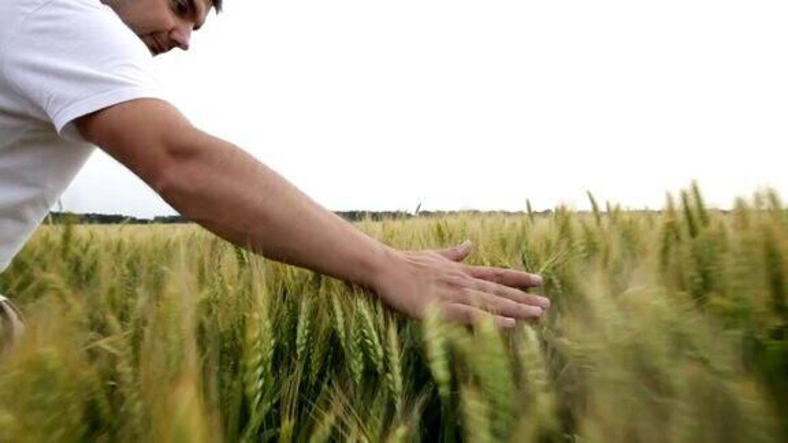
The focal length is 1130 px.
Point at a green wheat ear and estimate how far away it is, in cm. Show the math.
Location: (437, 349)
Opposite edges: (431, 305), (445, 399)
Apparent span = √((445 − 431)² + (399 − 305)²) = 95 px
Physical span ≈ 9.0 cm
Distance from the camera = focal length × physical span ÷ apparent span = 1130 × 9.0 ÷ 95 = 107.1 cm
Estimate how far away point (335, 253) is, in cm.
144.8
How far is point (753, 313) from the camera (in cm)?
95.6
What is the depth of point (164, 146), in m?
1.419
